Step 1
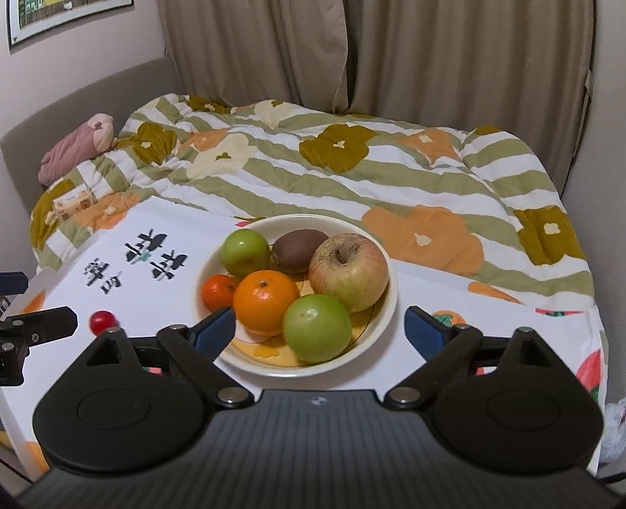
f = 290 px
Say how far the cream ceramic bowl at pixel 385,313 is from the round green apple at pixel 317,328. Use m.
0.068 m
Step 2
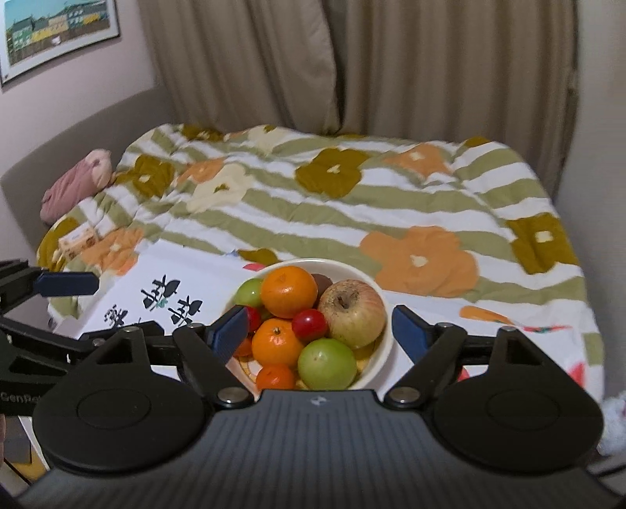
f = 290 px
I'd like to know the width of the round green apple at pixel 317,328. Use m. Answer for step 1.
0.054 m
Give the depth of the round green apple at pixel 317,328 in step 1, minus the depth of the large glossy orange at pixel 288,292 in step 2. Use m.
-0.078 m
